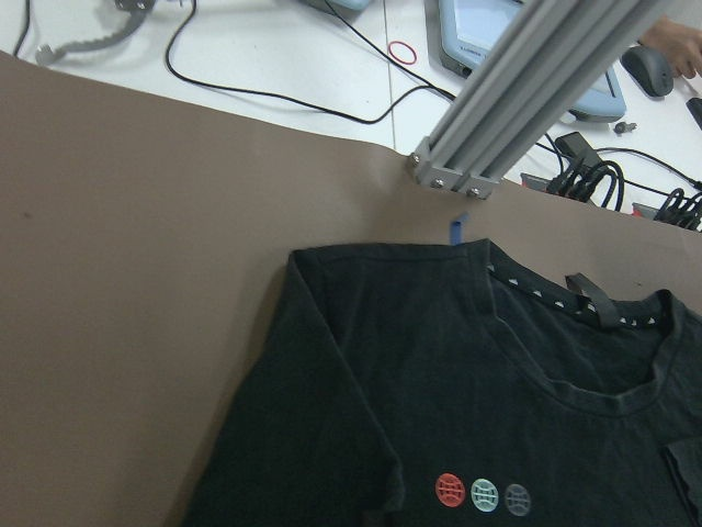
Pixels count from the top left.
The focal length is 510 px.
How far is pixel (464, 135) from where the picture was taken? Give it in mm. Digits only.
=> 358
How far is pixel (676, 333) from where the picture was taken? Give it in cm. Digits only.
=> 41.6
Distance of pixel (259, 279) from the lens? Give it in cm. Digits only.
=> 31.5
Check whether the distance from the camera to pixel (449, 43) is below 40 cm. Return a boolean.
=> false
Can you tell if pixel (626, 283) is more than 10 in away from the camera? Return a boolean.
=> true
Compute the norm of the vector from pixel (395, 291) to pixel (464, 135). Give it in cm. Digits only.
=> 12.0
